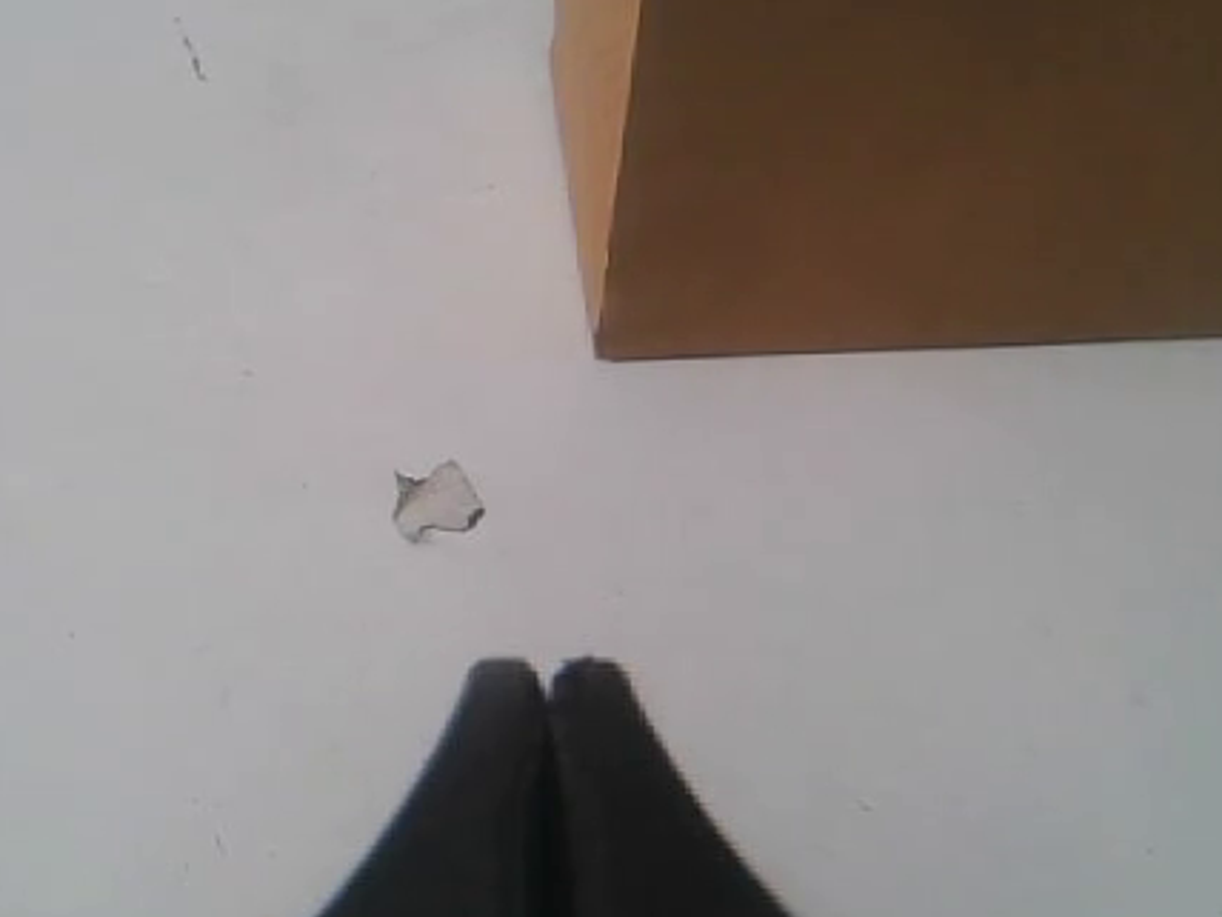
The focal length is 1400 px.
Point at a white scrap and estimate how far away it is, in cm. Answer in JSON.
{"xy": [438, 498], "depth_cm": 33.9}
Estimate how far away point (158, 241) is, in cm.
41.9
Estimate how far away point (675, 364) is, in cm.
37.8
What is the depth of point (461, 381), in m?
0.373
